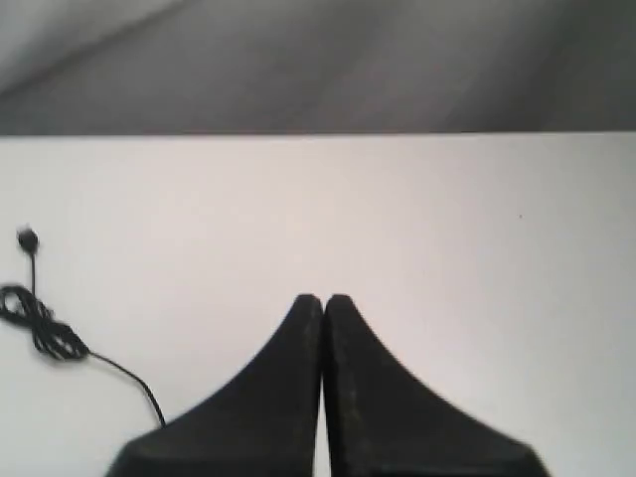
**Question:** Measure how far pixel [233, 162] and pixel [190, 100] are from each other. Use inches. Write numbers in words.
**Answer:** twelve inches

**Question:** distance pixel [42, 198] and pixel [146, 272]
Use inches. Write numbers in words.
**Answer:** six inches

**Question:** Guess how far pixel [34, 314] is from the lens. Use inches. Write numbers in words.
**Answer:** sixteen inches

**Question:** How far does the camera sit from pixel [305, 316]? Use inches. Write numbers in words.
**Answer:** four inches

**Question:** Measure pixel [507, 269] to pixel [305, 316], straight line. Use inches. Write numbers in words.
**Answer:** fourteen inches

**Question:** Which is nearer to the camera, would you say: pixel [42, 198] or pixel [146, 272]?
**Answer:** pixel [146, 272]

